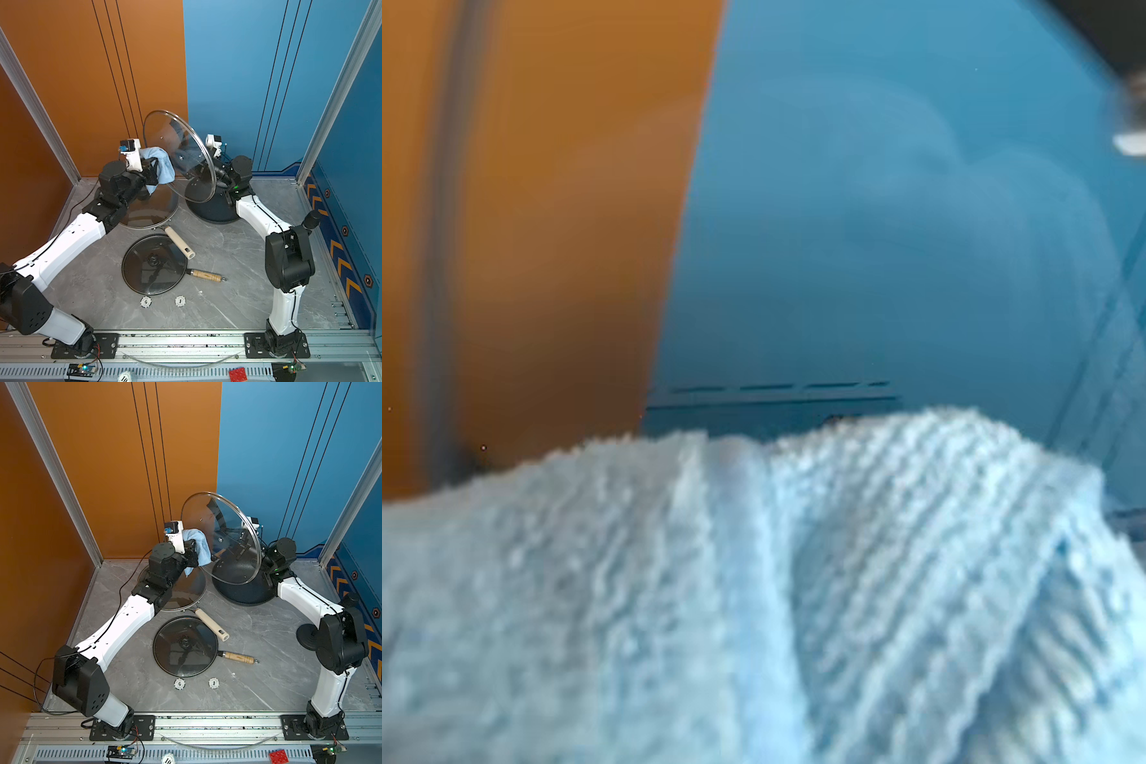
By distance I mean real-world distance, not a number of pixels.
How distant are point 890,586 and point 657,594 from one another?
0.019m

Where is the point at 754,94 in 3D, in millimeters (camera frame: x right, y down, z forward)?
(-5, -135, 416)

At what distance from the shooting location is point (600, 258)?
1.467 feet

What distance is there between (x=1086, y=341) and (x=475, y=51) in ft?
1.467

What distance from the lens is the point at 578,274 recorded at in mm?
449

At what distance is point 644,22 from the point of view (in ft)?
1.239

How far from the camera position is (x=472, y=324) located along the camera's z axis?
0.449m

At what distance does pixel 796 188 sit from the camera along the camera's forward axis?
0.458m

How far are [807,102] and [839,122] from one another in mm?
22

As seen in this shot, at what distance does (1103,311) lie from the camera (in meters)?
0.599

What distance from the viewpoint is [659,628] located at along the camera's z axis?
0.220ft

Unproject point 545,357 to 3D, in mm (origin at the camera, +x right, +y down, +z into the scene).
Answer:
(-115, -16, 474)

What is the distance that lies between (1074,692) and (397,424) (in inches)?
17.83

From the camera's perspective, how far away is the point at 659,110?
40.6cm

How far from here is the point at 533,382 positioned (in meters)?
0.481

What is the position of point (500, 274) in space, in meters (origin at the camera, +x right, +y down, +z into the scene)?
(-0.130, -0.053, 0.435)

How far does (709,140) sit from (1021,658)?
0.380m

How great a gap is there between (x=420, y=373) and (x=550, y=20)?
0.608 ft
